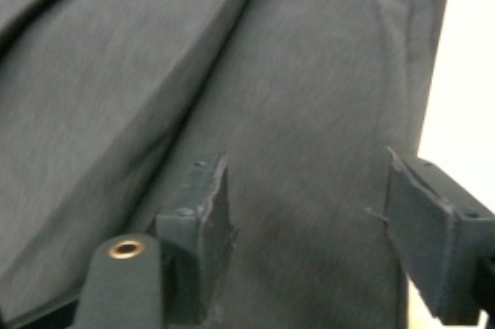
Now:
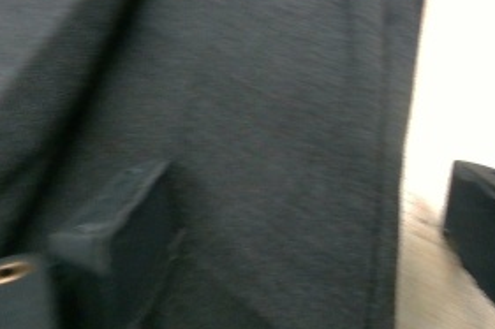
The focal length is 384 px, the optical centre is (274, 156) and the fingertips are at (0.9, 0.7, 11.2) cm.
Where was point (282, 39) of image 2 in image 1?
[332, 62]
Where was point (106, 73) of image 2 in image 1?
[207, 88]
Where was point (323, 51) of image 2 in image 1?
[362, 72]
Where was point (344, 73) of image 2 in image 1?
[379, 89]
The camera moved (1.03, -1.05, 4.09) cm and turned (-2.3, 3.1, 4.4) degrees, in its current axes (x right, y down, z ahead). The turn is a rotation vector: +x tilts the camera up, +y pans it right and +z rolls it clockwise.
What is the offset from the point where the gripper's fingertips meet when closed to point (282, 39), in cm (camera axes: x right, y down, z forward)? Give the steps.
In image 1: (332, 62)
Lens distortion: small
With the camera's turn undone = (332, 62) rotated by (2.3, -3.1, -4.4) degrees = (303, 43)
Parallax in x = 303 − 282 = 21 px
Pixels from centre = 303 − 274 = 29 px
Depth = (focal length × move right − pixels from centre × move ahead) ÷ parallax = (384 × 1.03 − 29 × 4.09) ÷ 21 = (395.52 − 118.61) ÷ 21 = 276.91 ÷ 21 = 13.2 cm
Right of the camera = (x − centre x) × depth ÷ focal length = (282 − 274) × 13.2 ÷ 384 = 0.3 cm
Down from the camera = (y − centre y) × depth ÷ focal length = (39 − 156) × 13.2 ÷ 384 = -4.0 cm
From the fingertips = (right, down, depth) − fingertips = (0.3, -4.0, 13.2) − (0.9, 0.7, 11.2) = (-0.6, -4.7, 2.0) cm
Between the fingers? no
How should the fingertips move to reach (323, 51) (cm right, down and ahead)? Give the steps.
In image 1: (362, 72)
Lens distortion: small, but there's too little parallax to triangulate reliably
Depth ≈ 12.5 cm
Right of the camera = (x − centre x) × depth ÷ focal length = (323 − 274) × 12.5 ÷ 384 = 1.6 cm
Down from the camera = (y − centre y) × depth ÷ focal length = (51 − 156) × 12.5 ÷ 384 = -3.4 cm
From the fingertips = (right, down, depth) − fingertips = (1.6, -3.4, 12.5) − (0.9, 0.7, 11.2) = (0.7, -4.1, 1.3) cm
Between the fingers? no
